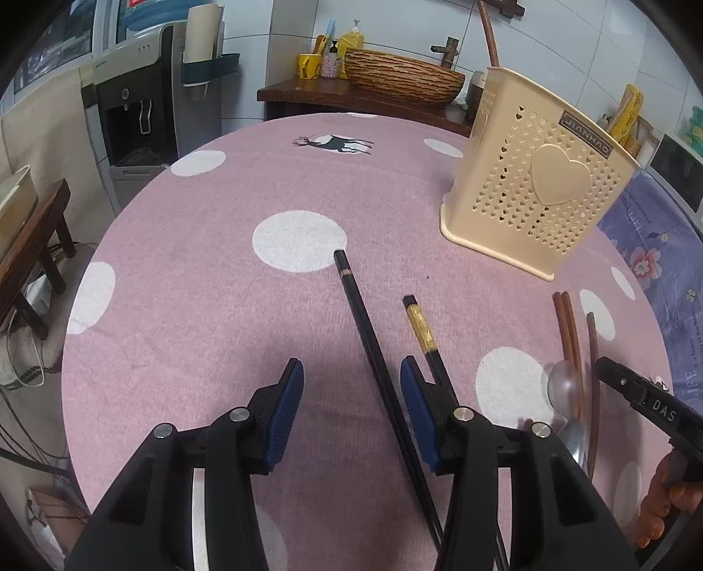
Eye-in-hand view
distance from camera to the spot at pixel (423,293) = 182 mm
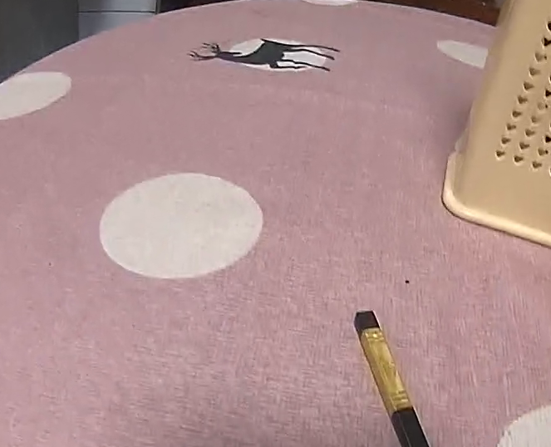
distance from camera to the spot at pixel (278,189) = 240 mm
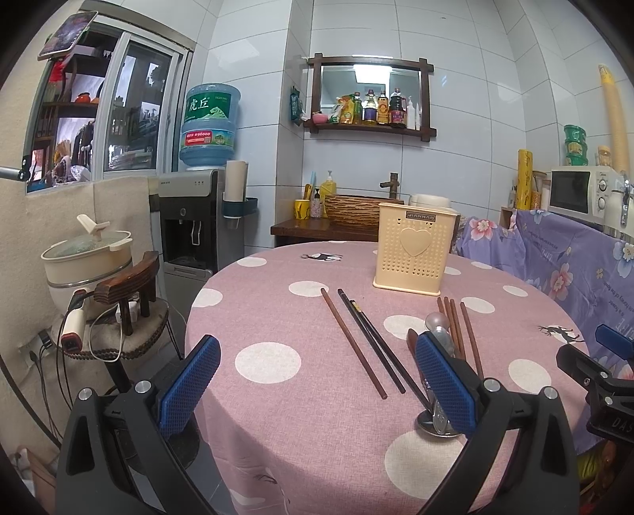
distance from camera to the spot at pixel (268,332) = 298 mm
